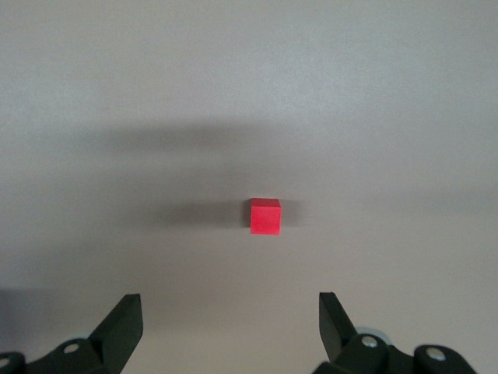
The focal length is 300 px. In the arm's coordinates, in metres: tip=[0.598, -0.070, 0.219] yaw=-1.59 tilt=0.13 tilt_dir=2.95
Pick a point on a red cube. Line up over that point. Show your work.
Red cube: at (265, 209)
Spot straight below the gripper: (244, 193)
Error right in the image ≈ 0.025 m
Error up in the image ≈ -0.013 m
Image right, in the arm's axes = (cos(yaw), sin(yaw)) = (cos(-1.59), sin(-1.59)) = (-0.019, -1.000)
Image up, in the arm's axes = (-sin(yaw), cos(yaw)) = (1.000, -0.019)
Move = error right × image right + error up × image up = 0.025 × (-0.019, -1.000) + (-0.013) × (1.000, -0.019) = (-0.013, -0.025) m
Goal = tip + move = (0.598, -0.070) + (-0.013, -0.025) = (0.585, -0.095) m
Distance to move = √((-0.013)² + (-0.025)²) = 0.028 m
Lined up before moving (within 0.02 m)? 0.028 ≥ 0.02, so no
